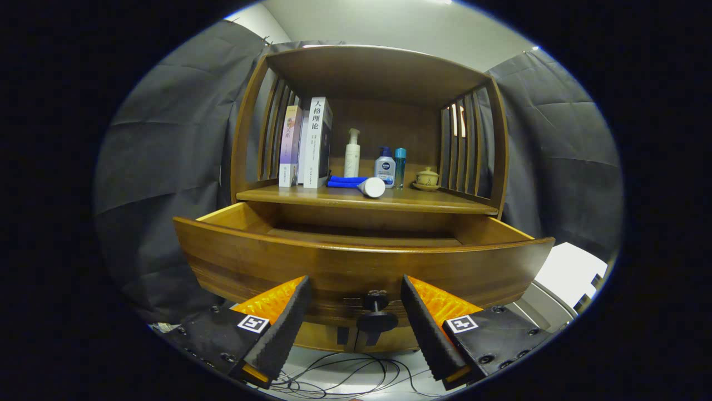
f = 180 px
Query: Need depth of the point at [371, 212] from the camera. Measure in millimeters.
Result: 458
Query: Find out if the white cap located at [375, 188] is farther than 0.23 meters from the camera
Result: yes
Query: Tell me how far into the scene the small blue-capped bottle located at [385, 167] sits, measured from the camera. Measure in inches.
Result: 20.0
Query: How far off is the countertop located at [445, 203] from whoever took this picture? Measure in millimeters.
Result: 337
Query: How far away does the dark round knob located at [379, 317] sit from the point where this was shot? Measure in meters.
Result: 0.108
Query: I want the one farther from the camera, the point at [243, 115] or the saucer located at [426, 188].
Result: saucer located at [426, 188]
